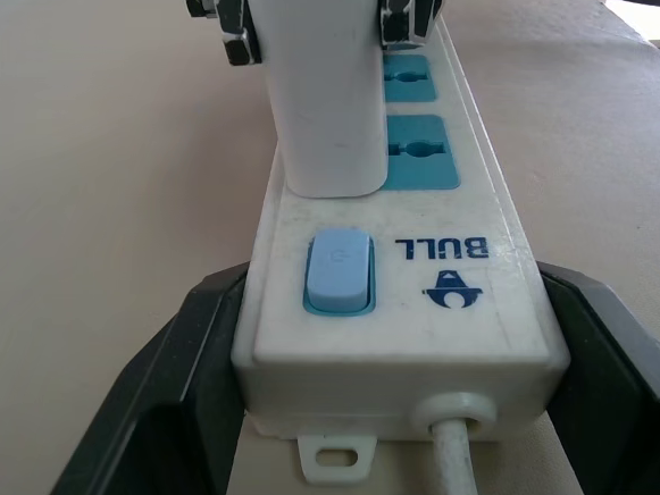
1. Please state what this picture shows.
The picture shows a white power strip with blue sockets and a blue switch, positioned between the dark jaws of a gripper.
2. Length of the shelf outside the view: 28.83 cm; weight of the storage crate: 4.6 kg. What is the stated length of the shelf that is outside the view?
The stated length of the shelf is 28.83 cm.
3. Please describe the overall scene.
A white power strip with blue details rests on a plain, light-coloured surface, with a white cord extending from its near end. Dark gripper jaws are visible on either side of it, and a white object stands over part of the strip near its sockets.
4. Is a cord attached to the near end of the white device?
Yes, it is.
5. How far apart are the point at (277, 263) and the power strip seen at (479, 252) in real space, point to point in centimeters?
around 4.1 cm
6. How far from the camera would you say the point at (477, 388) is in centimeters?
around 7.7 cm
